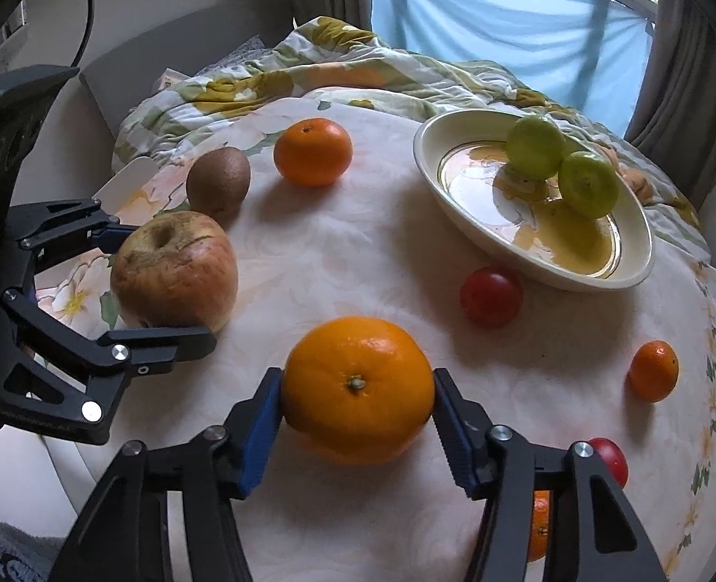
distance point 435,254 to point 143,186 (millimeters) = 287
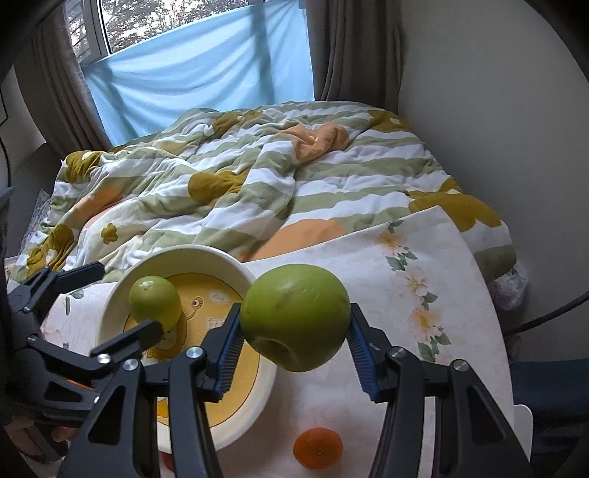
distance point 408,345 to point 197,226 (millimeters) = 517
